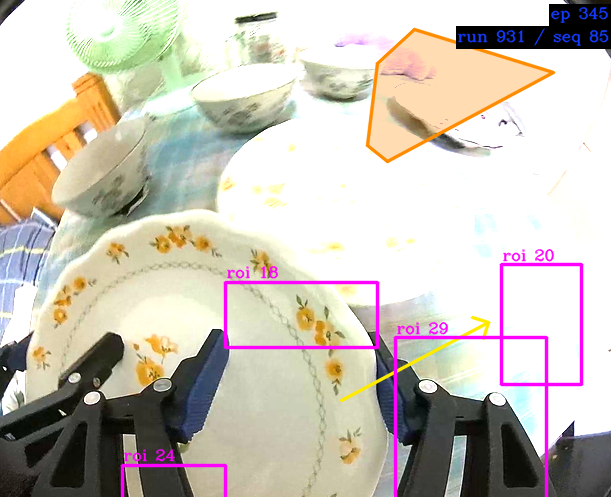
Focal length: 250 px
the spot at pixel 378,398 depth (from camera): 8 cm
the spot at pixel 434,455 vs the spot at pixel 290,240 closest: The spot at pixel 434,455
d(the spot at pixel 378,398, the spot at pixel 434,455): 4 cm
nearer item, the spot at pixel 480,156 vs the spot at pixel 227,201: The spot at pixel 227,201
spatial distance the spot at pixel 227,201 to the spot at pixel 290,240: 6 cm
